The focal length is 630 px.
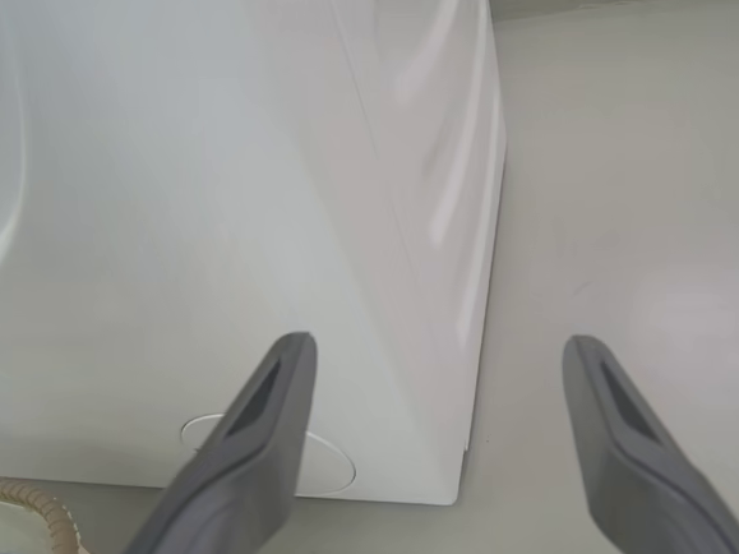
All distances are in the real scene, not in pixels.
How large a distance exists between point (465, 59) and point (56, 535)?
1.307 ft

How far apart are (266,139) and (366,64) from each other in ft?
0.241

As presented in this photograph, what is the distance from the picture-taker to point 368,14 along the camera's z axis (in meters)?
0.267

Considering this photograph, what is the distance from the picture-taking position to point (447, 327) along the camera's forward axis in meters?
0.380

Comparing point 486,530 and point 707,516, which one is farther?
point 486,530

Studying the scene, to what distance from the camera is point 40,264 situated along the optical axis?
28.8cm

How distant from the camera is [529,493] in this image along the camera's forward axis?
1.344ft

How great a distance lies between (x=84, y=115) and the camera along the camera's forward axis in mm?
221

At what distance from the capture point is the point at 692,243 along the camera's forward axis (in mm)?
531

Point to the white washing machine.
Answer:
(178,175)

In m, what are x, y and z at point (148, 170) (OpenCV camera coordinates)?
(-0.078, -0.038, 0.232)

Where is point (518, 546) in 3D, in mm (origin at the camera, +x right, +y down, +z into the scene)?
(95, 172, 386)

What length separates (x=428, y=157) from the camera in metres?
0.353

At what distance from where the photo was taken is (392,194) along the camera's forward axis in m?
0.290

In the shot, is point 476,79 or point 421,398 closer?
point 421,398

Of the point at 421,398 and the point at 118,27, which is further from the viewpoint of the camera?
the point at 421,398

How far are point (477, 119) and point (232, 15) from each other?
0.365 m

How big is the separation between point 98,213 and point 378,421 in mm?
166
